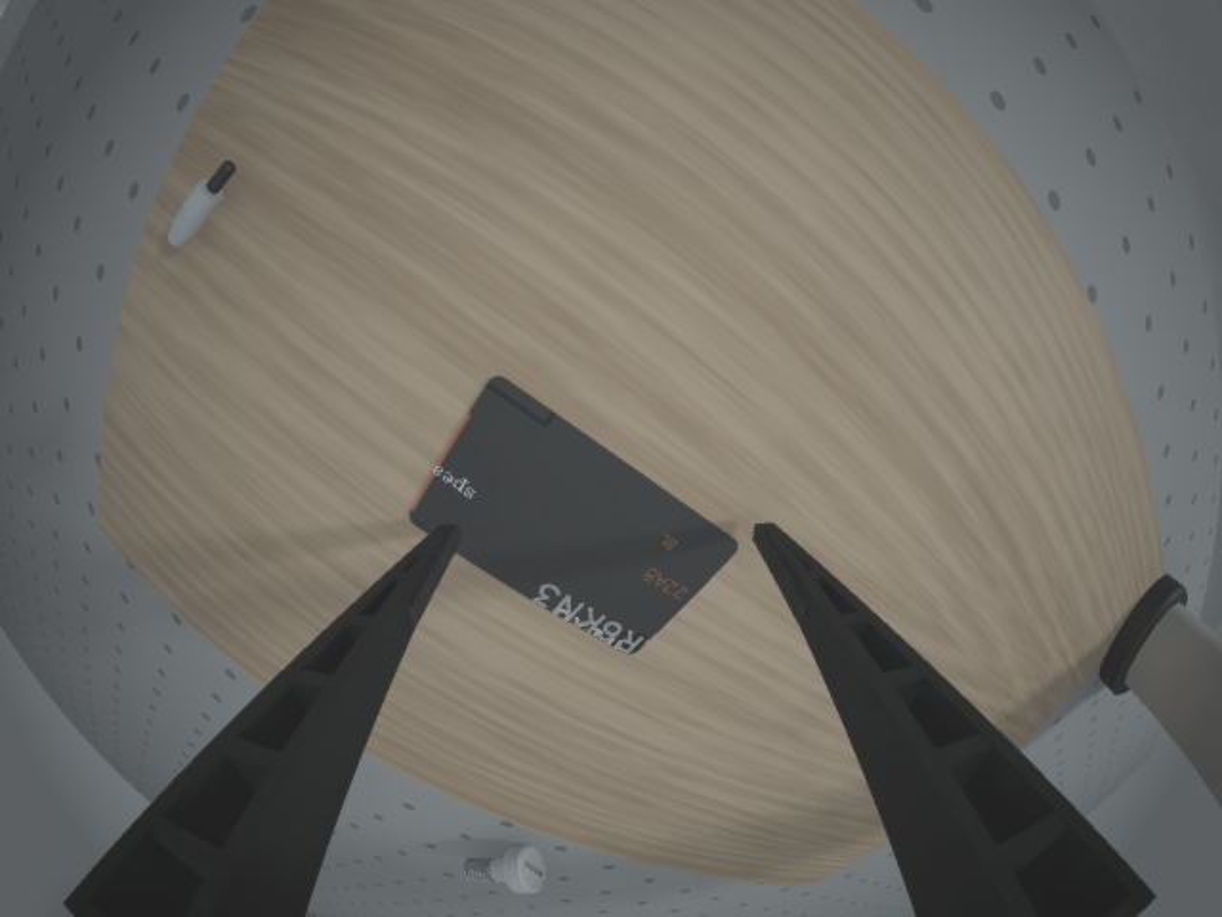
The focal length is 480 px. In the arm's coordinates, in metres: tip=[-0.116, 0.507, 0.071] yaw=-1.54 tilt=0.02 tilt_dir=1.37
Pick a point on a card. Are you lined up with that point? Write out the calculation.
Card: pixel (568, 520)
Where the gripper would land: (607, 525)
Offset right in the image ≈ -0.011 m
Offset up in the image ≈ 0.001 m
Image right, in the arm's axes = (cos(yaw), sin(yaw)) = (cos(-1.54), sin(-1.54)) = (0.031, -1.000)
Image up, in the arm's axes = (-sin(yaw), cos(yaw)) = (1.000, 0.031)
Move = offset right × image right + offset up × image up = -0.011 × (0.031, -1.000) + 0.001 × (1.000, 0.031) = (0.001, 0.011) m
New position = tip + move = (-0.116, 0.507) + (0.001, 0.011) = (-0.115, 0.518) m
Length of the move = √(0.001² + 0.011²) = 0.011 m
Lined up (within 0.02 m)? 0.011 < 0.02, so yes
